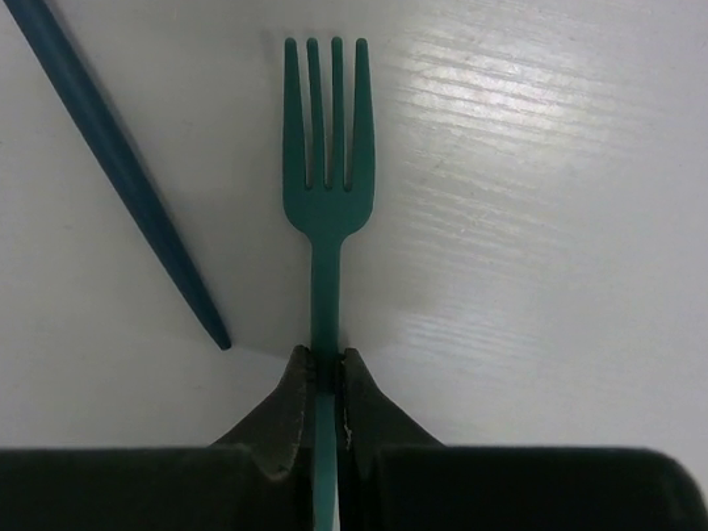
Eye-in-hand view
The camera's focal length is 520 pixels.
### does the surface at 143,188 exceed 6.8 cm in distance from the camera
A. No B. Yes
B.

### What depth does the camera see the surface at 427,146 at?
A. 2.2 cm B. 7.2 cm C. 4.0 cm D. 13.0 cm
D.

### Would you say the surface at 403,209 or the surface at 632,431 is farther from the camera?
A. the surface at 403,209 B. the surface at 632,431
B.

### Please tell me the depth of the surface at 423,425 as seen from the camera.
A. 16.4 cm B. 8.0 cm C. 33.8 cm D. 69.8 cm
A.

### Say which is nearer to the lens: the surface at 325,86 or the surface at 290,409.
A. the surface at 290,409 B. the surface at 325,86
A.

